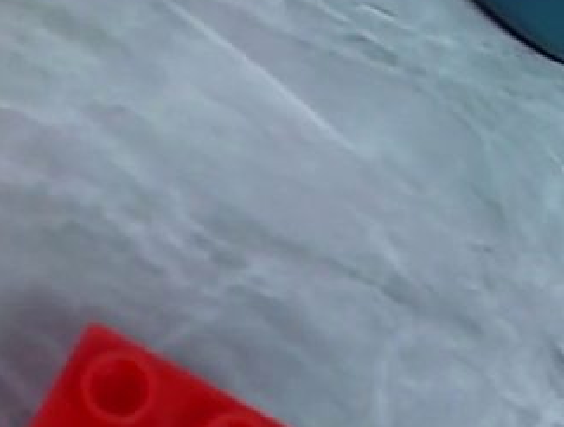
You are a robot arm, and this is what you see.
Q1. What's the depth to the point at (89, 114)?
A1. Depth: 5.1 inches.

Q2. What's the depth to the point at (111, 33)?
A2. Depth: 5.6 inches.

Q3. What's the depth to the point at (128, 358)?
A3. Depth: 3.5 inches.

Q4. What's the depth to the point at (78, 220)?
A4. Depth: 4.7 inches.

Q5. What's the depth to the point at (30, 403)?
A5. Depth: 4.0 inches.

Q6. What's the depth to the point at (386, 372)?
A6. Depth: 4.9 inches.

